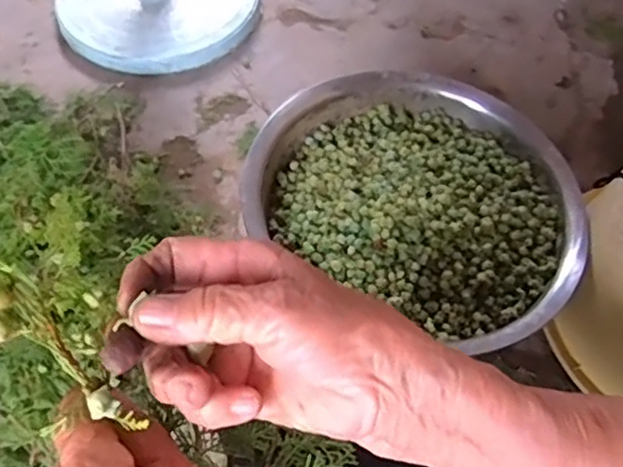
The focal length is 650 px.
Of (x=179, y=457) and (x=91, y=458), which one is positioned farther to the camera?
(x=179, y=457)

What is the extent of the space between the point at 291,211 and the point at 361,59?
1.590 ft

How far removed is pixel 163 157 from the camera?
3.625ft

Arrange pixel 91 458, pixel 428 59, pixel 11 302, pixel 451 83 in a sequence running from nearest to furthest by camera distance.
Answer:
pixel 91 458, pixel 11 302, pixel 451 83, pixel 428 59

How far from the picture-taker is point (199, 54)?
1.199m

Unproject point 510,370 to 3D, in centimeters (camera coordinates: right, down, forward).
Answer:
(27.9, 19.1, 90.4)

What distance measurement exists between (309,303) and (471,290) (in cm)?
60.6

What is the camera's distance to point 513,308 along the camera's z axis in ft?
2.683

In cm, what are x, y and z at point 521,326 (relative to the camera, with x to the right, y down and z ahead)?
(25.3, 11.2, 78.2)

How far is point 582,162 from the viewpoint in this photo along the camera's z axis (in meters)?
1.058

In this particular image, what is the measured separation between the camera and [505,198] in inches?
35.39

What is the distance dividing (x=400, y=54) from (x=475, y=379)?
107.5 centimetres

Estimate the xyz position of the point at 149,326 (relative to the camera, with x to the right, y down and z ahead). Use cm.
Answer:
(-6.3, 3.6, 25.1)

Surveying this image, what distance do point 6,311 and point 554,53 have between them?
3.804ft

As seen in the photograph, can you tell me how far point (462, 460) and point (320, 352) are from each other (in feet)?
0.278

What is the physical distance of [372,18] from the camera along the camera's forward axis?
131.8cm

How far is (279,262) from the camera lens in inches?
10.63

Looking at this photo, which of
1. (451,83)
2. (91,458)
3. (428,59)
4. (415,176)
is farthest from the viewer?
(428,59)

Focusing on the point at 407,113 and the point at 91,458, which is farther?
the point at 407,113

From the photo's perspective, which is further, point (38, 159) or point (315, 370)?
point (38, 159)

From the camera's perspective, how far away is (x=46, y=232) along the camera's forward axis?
876 mm

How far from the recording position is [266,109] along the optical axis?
116.6cm
